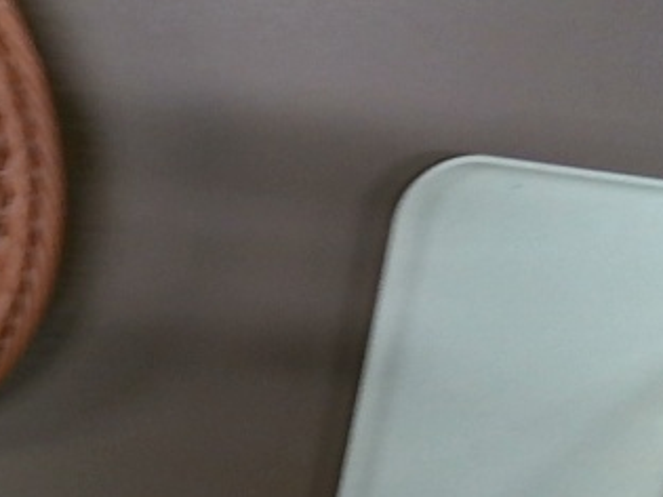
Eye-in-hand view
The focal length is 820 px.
Input: Tell me the distance between the cream tray at (516, 380) and pixel (339, 312). Report lengths in inches. No need to be exact. Digits only.
Output: 4
Input: Looking at this photo, what's the depth of the cream tray at (516, 380)? Report lengths in inches. No need to be exact. Digits only.
Output: 16
Input: Say the depth of pixel (339, 312). Report lengths in inches. No need to be exact. Digits only.
Output: 16
Input: Give me the range from the camera to pixel (499, 382). Report lengths in inches. No need to be exact. Digits only.
Output: 16
Input: Tell me the distance from the camera to pixel (541, 209). Report lengths in inches. No need to be exact. Digits only.
Output: 15
Input: Distance of pixel (581, 49) from the lens? Report lengths in inches. No need to be exact. Digits only.
Output: 15
